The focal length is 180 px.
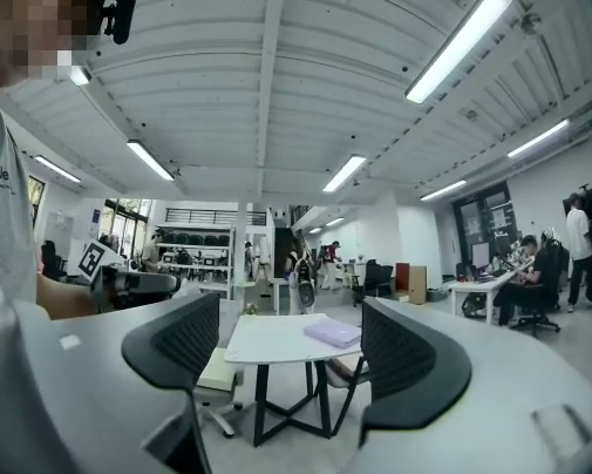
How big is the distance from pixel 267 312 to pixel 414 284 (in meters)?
3.44

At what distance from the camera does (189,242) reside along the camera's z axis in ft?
11.79

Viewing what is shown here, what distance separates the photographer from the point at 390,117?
1857mm

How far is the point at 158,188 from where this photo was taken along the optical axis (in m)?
3.85

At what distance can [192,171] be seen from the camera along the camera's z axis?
3.20 meters

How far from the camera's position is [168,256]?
3536 mm

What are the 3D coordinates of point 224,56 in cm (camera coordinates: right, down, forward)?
(-63.9, -160.9, 103.8)

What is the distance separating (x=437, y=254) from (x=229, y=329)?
530.1cm

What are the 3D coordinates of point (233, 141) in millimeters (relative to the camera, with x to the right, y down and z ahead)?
(-948, -1445, 2356)

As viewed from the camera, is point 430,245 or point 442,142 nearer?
point 442,142

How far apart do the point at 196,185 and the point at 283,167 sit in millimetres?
2381

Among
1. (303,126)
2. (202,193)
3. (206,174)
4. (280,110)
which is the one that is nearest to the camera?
(280,110)

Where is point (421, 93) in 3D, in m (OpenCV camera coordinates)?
(1.117, -1.191, 1.051)

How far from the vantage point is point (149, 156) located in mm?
1877

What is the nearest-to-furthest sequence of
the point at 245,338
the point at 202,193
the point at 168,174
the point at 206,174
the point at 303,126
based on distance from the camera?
1. the point at 245,338
2. the point at 303,126
3. the point at 168,174
4. the point at 206,174
5. the point at 202,193

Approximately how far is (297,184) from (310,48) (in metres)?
3.06

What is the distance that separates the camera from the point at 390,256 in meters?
4.35

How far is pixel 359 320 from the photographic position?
3299 mm

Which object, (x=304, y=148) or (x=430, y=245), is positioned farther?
(x=430, y=245)

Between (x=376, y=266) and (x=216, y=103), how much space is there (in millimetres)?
4686

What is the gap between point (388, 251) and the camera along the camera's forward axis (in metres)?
4.43

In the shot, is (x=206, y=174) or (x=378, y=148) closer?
(x=378, y=148)

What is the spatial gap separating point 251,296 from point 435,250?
504.2 cm
